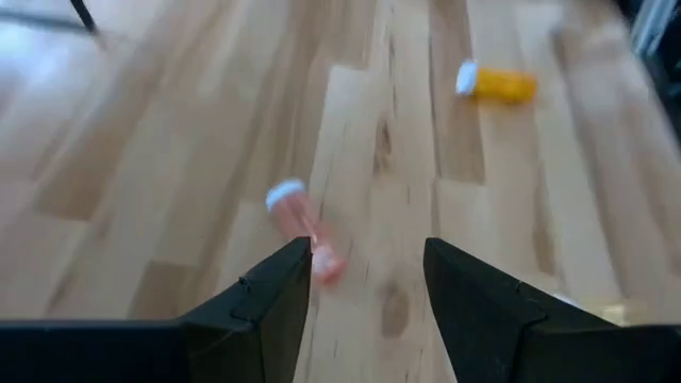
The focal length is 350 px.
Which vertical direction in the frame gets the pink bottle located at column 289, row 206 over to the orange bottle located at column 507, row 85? up
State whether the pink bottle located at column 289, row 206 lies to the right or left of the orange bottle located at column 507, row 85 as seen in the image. left
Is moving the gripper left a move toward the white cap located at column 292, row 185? yes
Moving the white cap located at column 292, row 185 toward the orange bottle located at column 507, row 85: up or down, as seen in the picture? up
